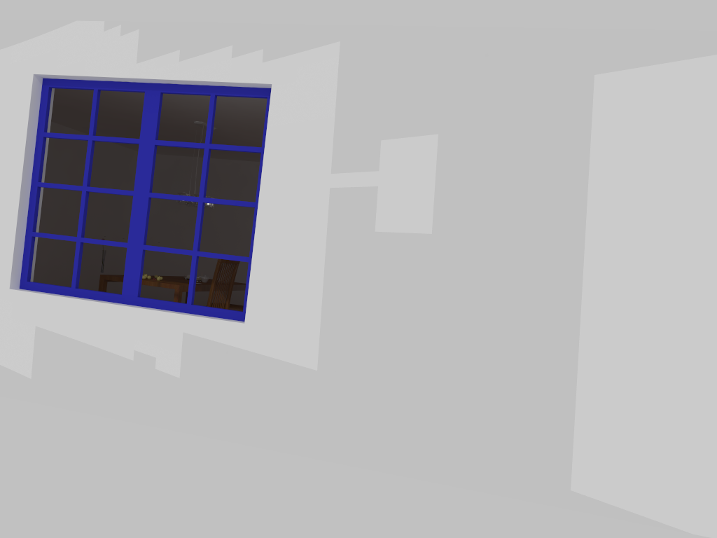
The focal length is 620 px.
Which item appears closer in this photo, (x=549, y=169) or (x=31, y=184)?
(x=549, y=169)

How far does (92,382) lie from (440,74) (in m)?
2.84

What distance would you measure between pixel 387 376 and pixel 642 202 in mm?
1621

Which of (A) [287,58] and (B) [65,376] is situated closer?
(A) [287,58]

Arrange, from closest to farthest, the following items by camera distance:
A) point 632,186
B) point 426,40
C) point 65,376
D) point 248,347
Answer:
1. point 632,186
2. point 426,40
3. point 248,347
4. point 65,376

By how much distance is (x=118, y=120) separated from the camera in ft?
24.0

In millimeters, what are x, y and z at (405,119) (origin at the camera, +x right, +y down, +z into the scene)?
(261, -839, 3483)

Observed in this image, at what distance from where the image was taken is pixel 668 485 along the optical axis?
3109 mm

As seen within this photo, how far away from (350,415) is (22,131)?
2858mm

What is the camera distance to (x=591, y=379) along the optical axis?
3210mm

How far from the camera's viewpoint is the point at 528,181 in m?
3.31

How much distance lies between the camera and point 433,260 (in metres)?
3.42

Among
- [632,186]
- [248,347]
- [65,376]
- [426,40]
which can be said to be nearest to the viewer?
[632,186]

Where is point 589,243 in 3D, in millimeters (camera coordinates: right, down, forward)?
(1202, -133, 3226)

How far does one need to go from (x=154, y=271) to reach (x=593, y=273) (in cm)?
785

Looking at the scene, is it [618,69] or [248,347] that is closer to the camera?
[618,69]

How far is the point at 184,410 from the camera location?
3781mm

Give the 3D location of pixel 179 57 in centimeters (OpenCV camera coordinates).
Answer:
(-111, -131, 384)

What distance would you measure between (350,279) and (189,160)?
22.3 ft

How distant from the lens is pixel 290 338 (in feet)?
11.9

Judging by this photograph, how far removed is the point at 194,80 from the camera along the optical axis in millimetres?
3811

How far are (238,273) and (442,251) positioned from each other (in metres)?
6.36

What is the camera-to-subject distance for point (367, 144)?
11.6 feet
